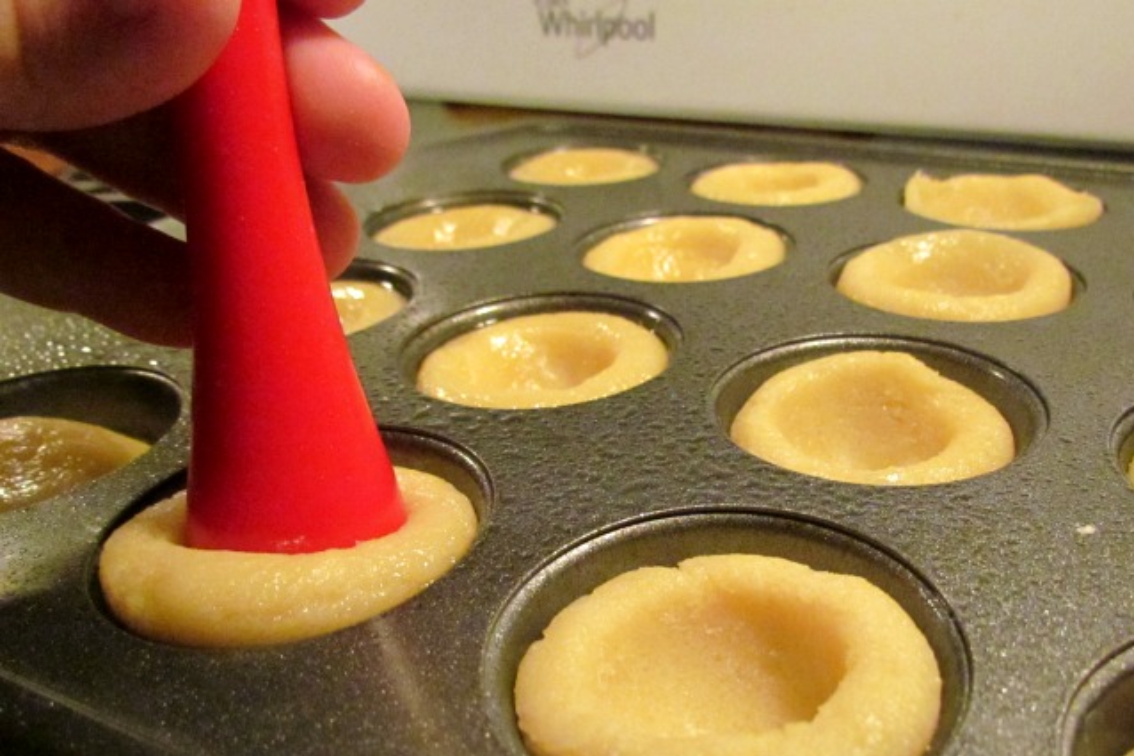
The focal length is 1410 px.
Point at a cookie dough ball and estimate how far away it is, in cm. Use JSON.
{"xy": [731, 698], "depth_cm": 15.0}
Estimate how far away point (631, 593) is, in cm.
15.1
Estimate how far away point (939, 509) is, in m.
0.159
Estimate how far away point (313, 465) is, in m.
0.149
